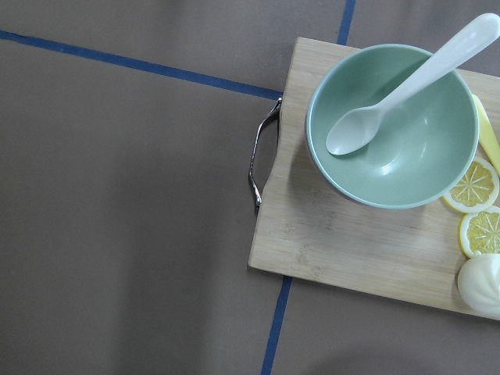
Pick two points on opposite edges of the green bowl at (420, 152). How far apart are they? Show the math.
Real span ≈ 13.5 cm
Opposite edges: (324, 77), (461, 177)
Span in pixels = √((461 − 324)² + (177 − 77)²) = 170 px
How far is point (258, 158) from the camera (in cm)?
37.5
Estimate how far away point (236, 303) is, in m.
0.37
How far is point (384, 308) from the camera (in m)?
0.37
